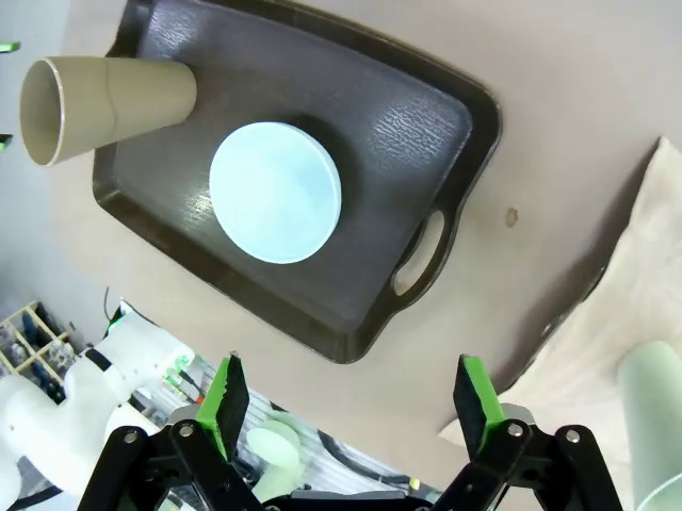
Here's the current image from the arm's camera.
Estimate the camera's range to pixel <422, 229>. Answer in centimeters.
~31.5 cm.

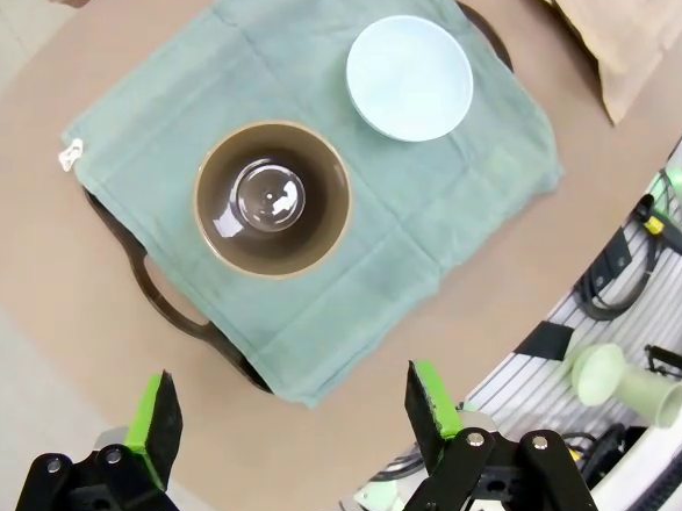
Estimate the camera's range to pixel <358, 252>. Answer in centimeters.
~39.6 cm.

